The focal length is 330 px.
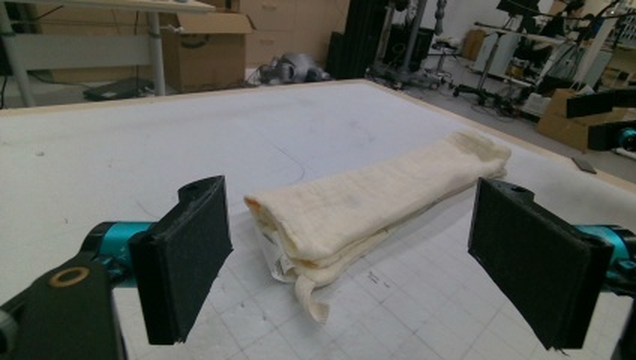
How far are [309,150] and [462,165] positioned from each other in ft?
0.52

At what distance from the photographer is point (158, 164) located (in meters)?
0.28

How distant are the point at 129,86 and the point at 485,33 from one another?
3.56 meters

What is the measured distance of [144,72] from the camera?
2210mm

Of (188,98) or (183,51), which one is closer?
(188,98)

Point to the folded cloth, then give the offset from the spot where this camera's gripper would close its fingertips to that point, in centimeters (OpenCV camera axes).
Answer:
(375, 203), offset (3.5, 1.2, 13.9)

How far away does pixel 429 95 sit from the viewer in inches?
124.44

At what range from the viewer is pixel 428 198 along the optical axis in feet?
0.87

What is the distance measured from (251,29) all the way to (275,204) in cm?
236.1

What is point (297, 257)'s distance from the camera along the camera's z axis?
186 mm

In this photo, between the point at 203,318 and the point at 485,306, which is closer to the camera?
the point at 203,318

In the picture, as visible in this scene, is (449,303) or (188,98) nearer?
(449,303)

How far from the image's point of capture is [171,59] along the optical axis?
217.1 cm

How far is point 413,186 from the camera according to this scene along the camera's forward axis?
0.28 m

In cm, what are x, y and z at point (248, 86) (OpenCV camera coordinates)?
(-53.8, -72.7, 254.8)

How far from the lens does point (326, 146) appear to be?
1.203 ft

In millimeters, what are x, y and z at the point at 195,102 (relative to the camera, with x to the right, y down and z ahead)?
(-157, -98, 419)

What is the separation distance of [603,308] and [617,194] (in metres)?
0.24
